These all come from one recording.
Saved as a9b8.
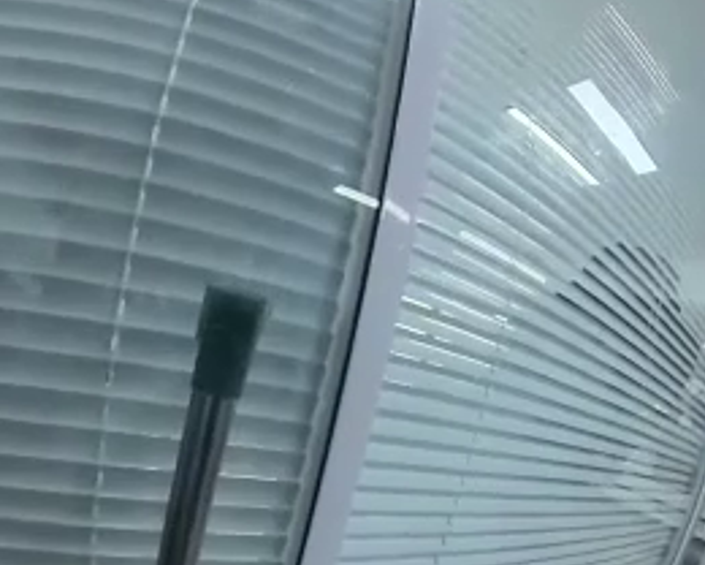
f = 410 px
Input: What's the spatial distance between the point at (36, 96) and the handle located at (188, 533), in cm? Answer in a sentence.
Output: The point at (36, 96) and the handle located at (188, 533) sit about 26 centimeters from each other.
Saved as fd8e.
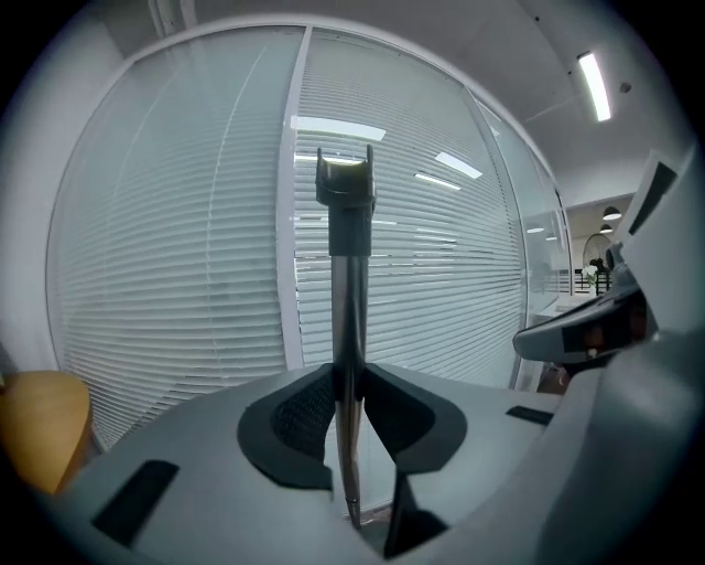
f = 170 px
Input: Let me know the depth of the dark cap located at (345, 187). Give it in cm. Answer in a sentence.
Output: Measured from the camera, the dark cap located at (345, 187) is 7 centimeters away.
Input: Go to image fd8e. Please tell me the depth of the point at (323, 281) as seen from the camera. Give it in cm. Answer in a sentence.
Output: In camera coordinates, the point at (323, 281) has a depth of 31 centimeters.
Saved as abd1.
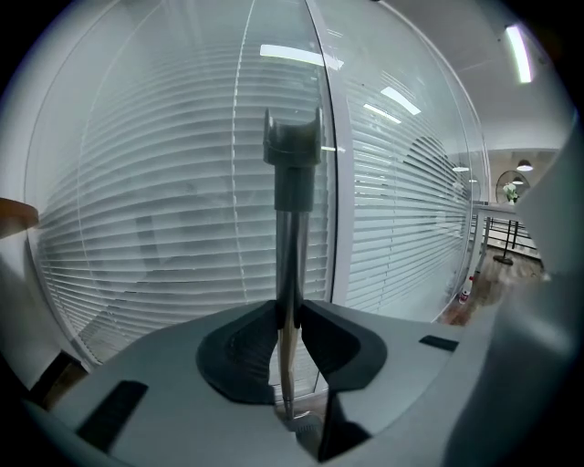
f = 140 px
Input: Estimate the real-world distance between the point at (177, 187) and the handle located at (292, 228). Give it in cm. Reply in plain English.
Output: Straight-line distance, the point at (177, 187) to the handle located at (292, 228): 19 centimeters.
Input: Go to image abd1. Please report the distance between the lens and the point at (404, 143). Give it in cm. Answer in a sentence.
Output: The point at (404, 143) has a depth from the camera of 25 centimeters.
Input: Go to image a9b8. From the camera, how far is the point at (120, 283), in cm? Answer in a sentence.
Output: Judging by eye, the point at (120, 283) is 23 centimeters from the camera.
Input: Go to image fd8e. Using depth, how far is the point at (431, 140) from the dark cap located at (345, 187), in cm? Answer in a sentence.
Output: The distance of the point at (431, 140) from the dark cap located at (345, 187) is about 57 centimeters.
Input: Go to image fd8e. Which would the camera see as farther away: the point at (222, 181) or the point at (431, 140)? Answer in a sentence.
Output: Comparing the point at (431, 140) and the point at (222, 181), the more distant object is the point at (431, 140).
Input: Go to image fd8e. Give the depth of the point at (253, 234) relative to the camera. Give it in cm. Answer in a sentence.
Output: The point at (253, 234) appears at a camera distance of 27 centimeters.
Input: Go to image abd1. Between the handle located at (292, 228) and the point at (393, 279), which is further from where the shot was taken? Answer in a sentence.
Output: Depth comparison of the point at (393, 279) and the handle located at (292, 228): the farther is the point at (393, 279).
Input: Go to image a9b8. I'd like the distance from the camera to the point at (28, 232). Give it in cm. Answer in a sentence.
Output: From the lens, the point at (28, 232) is about 20 centimeters away.
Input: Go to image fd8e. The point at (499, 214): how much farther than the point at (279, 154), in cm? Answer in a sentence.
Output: The point at (499, 214) is farther from the camera than the point at (279, 154) by 21 centimeters.
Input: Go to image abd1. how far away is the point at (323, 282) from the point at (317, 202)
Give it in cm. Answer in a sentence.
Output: The vector from the point at (317, 202) to the point at (323, 282) has a length of 14 centimeters.
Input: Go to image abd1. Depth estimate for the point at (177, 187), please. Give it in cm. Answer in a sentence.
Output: The camera sees the point at (177, 187) at a depth of 16 centimeters.
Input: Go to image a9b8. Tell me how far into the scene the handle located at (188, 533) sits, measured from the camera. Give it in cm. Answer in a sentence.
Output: The handle located at (188, 533) is at a depth of 13 centimeters.
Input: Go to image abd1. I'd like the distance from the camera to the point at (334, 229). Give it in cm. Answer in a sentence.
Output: In camera coordinates, the point at (334, 229) has a depth of 23 centimeters.
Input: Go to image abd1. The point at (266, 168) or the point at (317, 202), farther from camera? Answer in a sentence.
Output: Of the point at (266, 168) and the point at (317, 202), the one with the larger depth is the point at (317, 202).
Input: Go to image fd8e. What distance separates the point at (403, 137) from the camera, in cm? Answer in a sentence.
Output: Judging by eye, the point at (403, 137) is 37 centimeters from the camera.
